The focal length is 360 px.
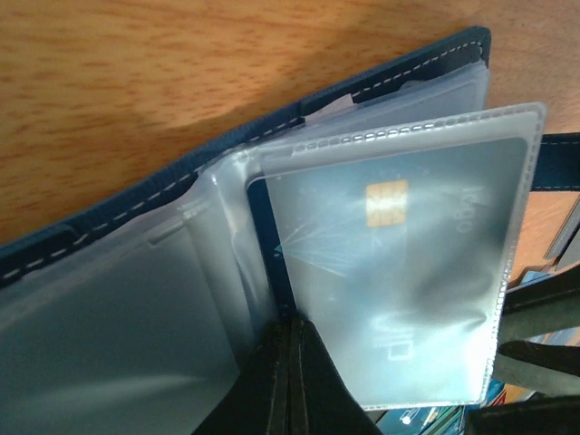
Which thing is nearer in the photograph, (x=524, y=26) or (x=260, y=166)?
(x=260, y=166)

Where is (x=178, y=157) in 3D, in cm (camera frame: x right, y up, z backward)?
(-1.9, 1.0, -6.2)

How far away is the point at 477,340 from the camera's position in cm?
9.6

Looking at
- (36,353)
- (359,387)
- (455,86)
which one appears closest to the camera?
(36,353)

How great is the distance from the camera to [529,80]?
114mm

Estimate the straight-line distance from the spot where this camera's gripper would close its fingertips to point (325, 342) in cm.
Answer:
1.1

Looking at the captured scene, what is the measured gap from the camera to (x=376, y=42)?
0.242ft

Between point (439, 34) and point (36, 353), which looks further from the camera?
point (439, 34)

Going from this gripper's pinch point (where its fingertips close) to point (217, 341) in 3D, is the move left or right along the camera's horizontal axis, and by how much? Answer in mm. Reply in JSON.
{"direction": "left", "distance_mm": 17}

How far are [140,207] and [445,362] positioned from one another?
3.65 inches

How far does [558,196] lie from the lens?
0.601 feet

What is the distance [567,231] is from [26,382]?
0.884ft

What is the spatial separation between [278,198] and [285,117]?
16mm

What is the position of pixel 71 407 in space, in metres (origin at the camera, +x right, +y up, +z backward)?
(-0.042, -0.037, -0.068)

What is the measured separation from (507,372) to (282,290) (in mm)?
73

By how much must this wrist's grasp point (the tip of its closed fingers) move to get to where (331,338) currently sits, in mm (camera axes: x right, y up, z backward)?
(12, 0, -2)

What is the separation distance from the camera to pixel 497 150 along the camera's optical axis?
67mm

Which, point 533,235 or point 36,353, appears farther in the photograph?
point 533,235

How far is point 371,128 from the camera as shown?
0.240 feet

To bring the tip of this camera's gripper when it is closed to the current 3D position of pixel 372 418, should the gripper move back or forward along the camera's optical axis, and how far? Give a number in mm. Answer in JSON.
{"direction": "forward", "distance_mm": 81}

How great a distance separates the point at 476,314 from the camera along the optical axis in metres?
0.092

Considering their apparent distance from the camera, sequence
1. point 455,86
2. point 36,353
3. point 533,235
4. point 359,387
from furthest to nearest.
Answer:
point 533,235
point 359,387
point 455,86
point 36,353

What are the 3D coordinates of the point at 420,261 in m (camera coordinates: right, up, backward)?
(0.031, -0.011, -0.083)

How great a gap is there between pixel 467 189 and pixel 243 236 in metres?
0.047

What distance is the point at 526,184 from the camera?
0.071 meters

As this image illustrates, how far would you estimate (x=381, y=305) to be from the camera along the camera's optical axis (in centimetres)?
9.1
